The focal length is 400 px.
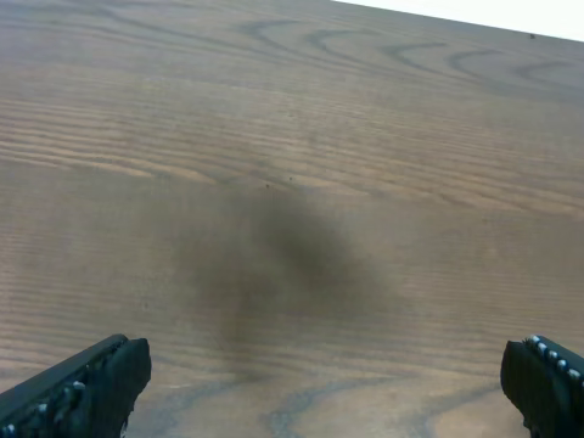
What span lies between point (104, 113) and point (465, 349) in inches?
17.18

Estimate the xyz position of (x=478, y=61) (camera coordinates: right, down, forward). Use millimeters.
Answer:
(271, -229, 549)

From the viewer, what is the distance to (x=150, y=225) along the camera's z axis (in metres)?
0.380

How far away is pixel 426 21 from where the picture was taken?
1.920 ft

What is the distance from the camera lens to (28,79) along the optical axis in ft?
1.501

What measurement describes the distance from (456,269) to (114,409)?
1.173 feet

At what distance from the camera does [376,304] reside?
1.171 ft

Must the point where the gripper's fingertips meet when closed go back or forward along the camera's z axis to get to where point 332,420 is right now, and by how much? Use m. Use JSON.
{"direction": "forward", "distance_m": 0.213}

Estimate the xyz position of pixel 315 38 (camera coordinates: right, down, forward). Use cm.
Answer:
(3.3, -24.7, 53.9)

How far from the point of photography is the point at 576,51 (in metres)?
0.588

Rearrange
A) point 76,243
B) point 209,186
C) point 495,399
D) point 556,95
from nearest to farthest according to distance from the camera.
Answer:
1. point 495,399
2. point 76,243
3. point 209,186
4. point 556,95

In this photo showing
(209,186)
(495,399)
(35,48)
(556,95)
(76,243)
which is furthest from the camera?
(556,95)

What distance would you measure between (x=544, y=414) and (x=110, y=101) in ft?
1.580

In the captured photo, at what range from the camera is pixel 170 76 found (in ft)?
1.573

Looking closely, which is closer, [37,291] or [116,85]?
[37,291]

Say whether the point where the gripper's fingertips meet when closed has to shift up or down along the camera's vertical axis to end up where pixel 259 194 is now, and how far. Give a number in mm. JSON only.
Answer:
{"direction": "up", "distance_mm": 59}

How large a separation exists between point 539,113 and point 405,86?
0.190 m

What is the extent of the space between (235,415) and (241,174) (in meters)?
0.225

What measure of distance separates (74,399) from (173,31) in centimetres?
53.6

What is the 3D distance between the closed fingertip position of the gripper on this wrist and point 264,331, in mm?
253

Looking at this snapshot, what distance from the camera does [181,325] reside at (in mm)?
337

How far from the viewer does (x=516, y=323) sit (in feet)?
1.173

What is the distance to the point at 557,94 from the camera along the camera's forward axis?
531 millimetres

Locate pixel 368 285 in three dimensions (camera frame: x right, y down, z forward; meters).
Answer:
(0.072, 0.062, 0.366)

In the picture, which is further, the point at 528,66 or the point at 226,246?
the point at 528,66

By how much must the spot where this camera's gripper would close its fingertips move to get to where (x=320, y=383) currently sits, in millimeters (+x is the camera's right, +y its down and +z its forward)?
(16, 101, 226)

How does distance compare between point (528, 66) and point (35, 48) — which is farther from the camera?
point (528, 66)
